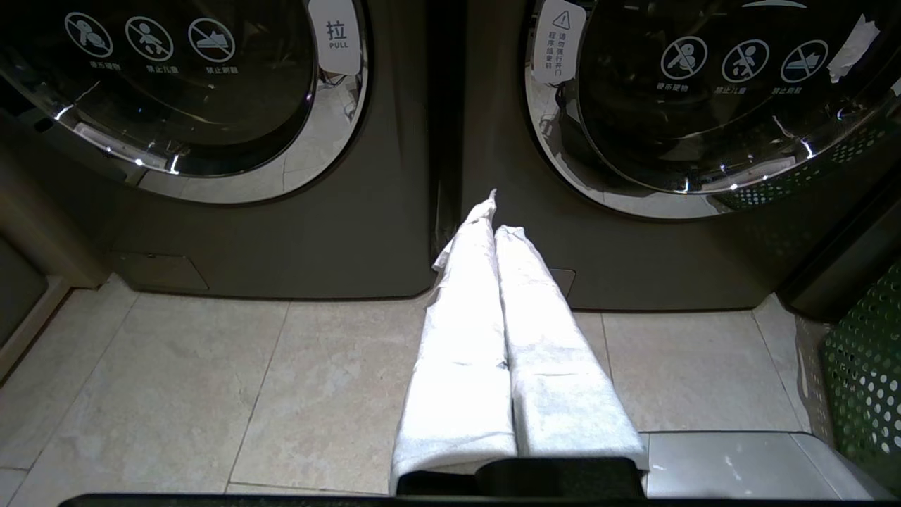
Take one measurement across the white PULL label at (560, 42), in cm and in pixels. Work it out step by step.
True span ≈ 5.5 cm
Opposite edges: (534, 38), (579, 46)
Span in pixels = sqrt((579 - 534)^2 + (46 - 38)^2) = 46 px
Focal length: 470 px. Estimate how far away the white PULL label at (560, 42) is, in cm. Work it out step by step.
Distance from the camera = focal length * true span / span in pixels = 470 * 5.5 / 46 = 56.2 cm
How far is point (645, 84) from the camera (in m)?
0.61
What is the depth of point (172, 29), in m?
0.57
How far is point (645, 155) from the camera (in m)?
0.69
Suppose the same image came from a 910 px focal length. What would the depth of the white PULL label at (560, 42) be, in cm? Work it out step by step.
Distance from the camera = focal length * true span / span in pixels = 910 * 5.5 / 46 = 108.8 cm
